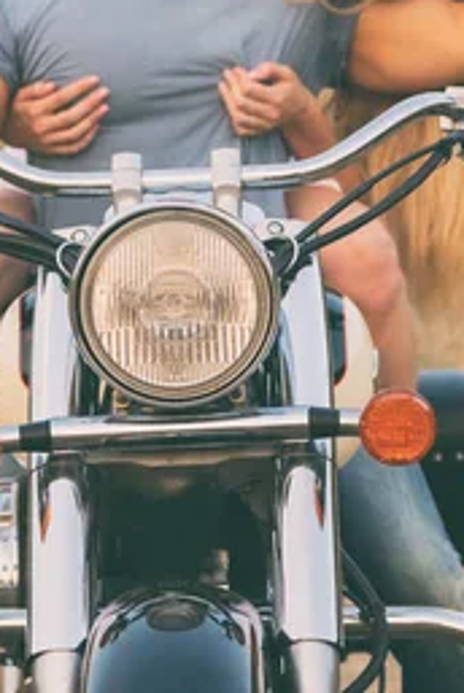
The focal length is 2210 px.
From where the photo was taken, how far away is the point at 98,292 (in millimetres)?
2577

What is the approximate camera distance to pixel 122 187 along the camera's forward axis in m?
2.77

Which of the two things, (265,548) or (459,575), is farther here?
(459,575)

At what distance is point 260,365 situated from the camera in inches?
106

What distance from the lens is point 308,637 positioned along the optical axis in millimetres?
2618

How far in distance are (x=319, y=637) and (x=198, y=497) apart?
27 centimetres

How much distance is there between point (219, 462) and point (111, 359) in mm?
217

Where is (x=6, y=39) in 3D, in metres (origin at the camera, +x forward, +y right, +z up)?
(3.69, -0.38, 0.51)

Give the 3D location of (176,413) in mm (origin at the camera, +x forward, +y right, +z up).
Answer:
(2628, -66, -80)

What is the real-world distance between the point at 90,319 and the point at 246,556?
0.50 meters

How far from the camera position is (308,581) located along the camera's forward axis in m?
2.65

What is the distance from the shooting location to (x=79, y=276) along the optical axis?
101 inches

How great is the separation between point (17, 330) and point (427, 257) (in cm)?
122

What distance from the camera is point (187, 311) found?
257 cm

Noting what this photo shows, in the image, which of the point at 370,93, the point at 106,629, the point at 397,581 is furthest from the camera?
the point at 370,93

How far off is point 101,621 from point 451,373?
4.68 ft

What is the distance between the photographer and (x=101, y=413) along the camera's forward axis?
9.20 ft

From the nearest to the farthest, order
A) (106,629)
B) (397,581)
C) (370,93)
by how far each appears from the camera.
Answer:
(106,629) < (397,581) < (370,93)

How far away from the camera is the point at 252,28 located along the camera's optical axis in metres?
3.77

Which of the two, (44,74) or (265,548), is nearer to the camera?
(265,548)

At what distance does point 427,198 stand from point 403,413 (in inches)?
57.4

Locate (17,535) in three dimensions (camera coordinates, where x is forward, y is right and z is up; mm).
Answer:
(2828, -275, -242)

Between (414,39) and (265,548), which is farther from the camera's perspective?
(414,39)
